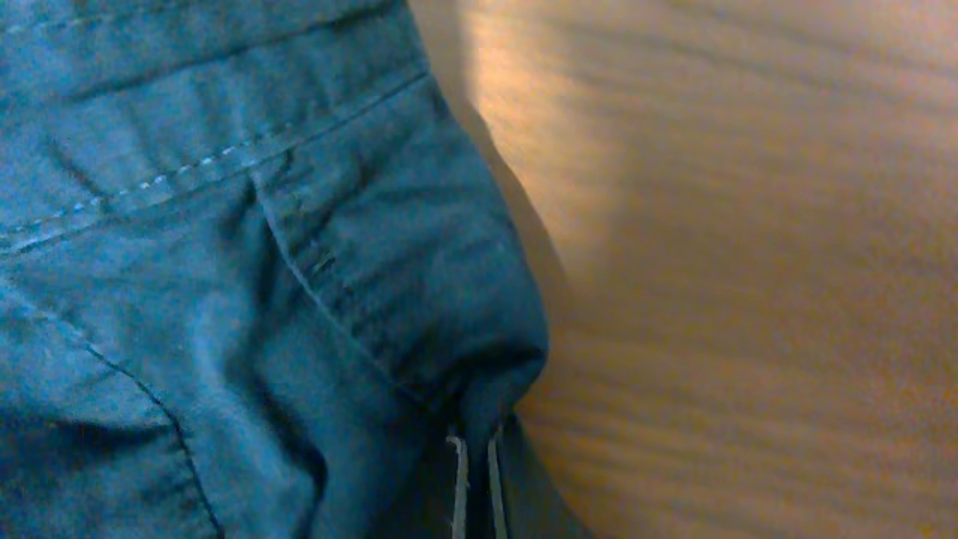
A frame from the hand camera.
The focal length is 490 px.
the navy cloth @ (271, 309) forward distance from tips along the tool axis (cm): 2.5
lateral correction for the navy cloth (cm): left by 4.6
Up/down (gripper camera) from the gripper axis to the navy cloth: up
